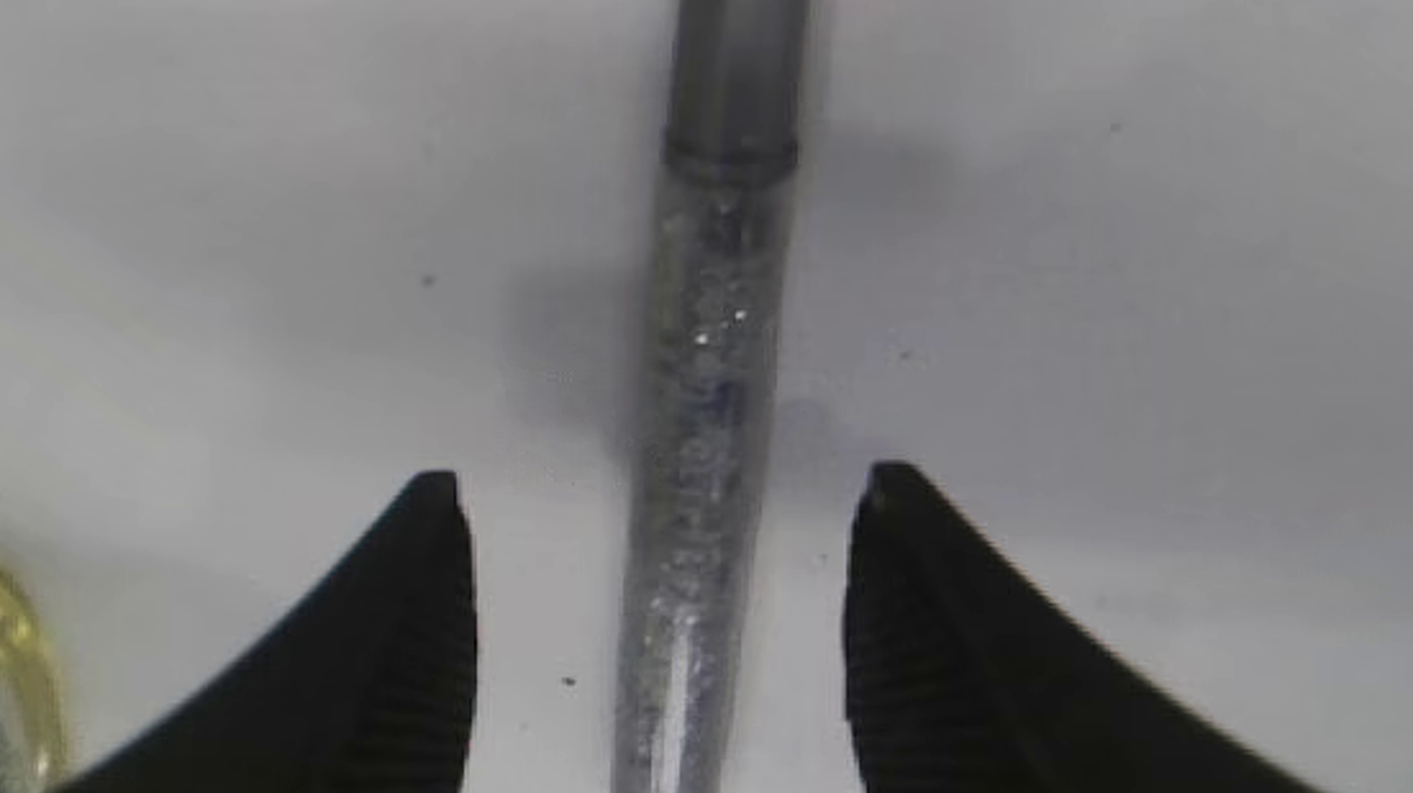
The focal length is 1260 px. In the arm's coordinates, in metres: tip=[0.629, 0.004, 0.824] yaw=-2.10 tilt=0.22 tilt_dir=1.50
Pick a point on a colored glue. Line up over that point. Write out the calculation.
Colored glue: pixel (711, 445)
Spot straight below the gripper: (680, 403)
Error right in the image ~ 0.003 m
Error up in the image ~ -0.005 m
Image right, in the arm's axes = (cos(yaw), sin(yaw)) = (cos(-2.10), sin(-2.10)) = (-0.505, -0.863)
Image up, in the arm's axes = (-sin(yaw), cos(yaw)) = (0.863, -0.505)
Move = error right * image right + error up * image up = 0.003 * (-0.505, -0.863) + (-0.005) * (0.863, -0.505) = (-0.006, 0.000) m
Target = tip + move = (0.629, 0.004) + (-0.006, 0.000) = (0.623, 0.004) m
Distance to move = sqrt((-0.006)**2 + 0.000**2) = 0.006 m
Already lined up (within 0.02 m)? 0.006 < 0.02, so yes
